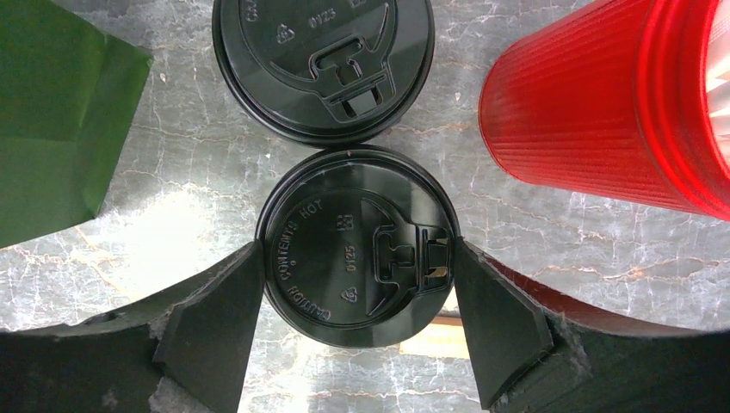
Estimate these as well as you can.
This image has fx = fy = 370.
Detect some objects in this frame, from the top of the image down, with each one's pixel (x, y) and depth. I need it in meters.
- green paper box: [71, 89], 0.168 m
- red plastic cup: [615, 99], 0.134 m
- wooden stick: [442, 320], 0.268 m

